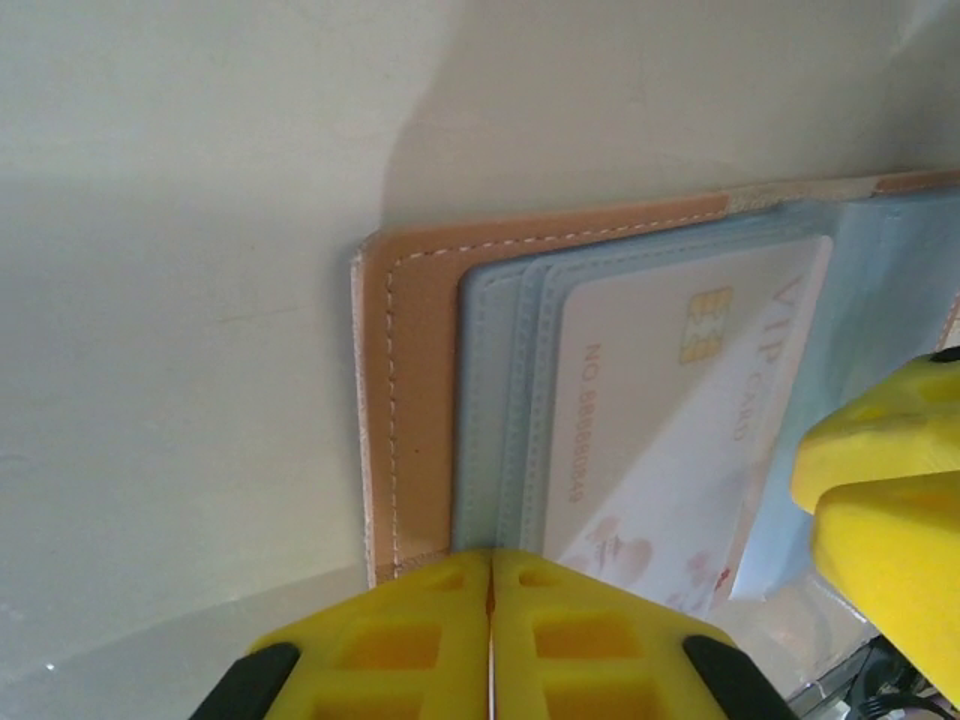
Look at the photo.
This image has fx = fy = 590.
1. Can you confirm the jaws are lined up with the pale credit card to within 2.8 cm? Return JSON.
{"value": false}
